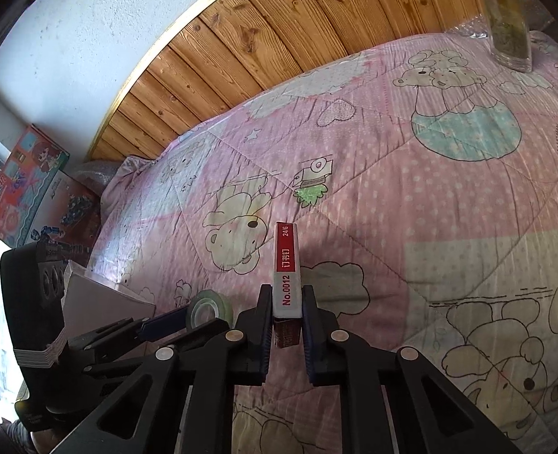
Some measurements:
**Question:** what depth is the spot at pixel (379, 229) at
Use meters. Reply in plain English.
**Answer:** From the viewpoint of this photo, the spot at pixel (379, 229) is 0.142 m away.

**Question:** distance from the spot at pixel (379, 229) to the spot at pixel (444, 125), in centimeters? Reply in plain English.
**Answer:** The segment joining the spot at pixel (379, 229) and the spot at pixel (444, 125) has a length of 11.7 cm.

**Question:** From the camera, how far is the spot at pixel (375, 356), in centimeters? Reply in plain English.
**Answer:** From the lens, the spot at pixel (375, 356) is about 6.4 cm away.

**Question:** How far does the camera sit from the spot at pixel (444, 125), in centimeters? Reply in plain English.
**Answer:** Along the camera's viewing axis, the spot at pixel (444, 125) is 14.4 cm out.

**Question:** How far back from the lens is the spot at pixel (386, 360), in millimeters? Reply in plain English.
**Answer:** The distance from the camera to the spot at pixel (386, 360) is 65 mm.

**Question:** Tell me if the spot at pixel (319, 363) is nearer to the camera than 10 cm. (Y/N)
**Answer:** Y

